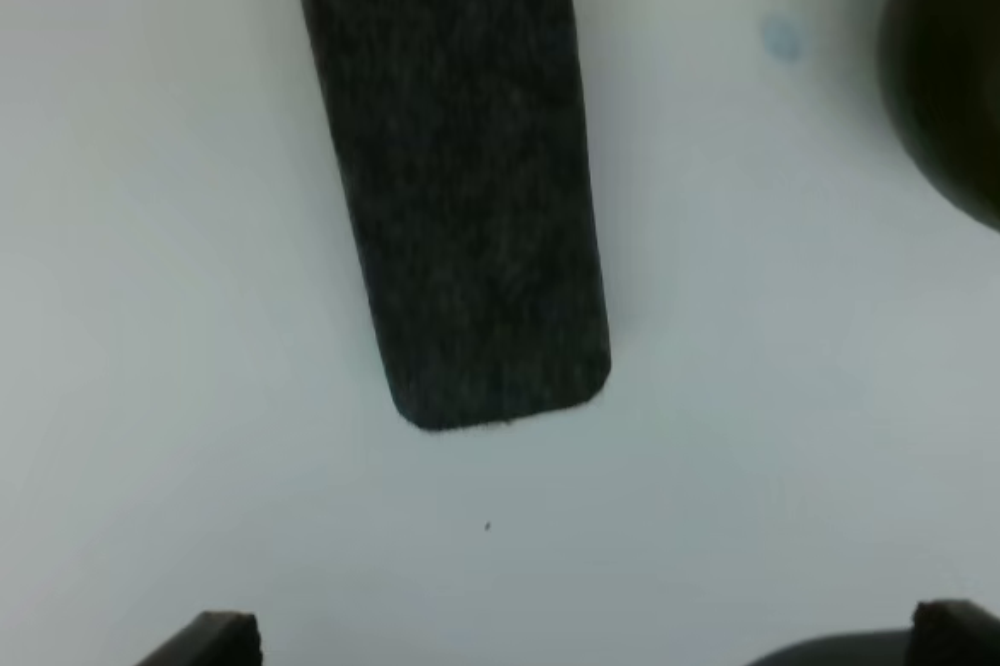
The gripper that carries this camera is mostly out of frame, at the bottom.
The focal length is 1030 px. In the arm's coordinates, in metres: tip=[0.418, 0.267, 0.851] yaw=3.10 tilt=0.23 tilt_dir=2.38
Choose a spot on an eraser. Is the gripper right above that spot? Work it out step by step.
Eraser: pixel (461, 195)
Going straight down, the gripper lands at: (476, 265)
Offset right in the image: about -0.003 m
Offset up in the image: about 0.014 m
Image right, in the arm's axes = (cos(yaw), sin(yaw)) = (cos(3.10), sin(3.10)) = (-0.999, 0.042)
Image up, in the arm's axes = (-sin(yaw), cos(yaw)) = (-0.042, -0.999)
Move = offset right * image right + offset up * image up = -0.003 * (-0.999, 0.042) + 0.014 * (-0.042, -0.999) = (0.002, -0.014) m
Goal = tip + move = (0.418, 0.267) + (0.002, -0.014) = (0.420, 0.253) m
Distance to move = sqrt(0.002^2 + (-0.014)^2) = 0.014 m
Lined up (within 0.02 m)? 0.014 < 0.02, so yes
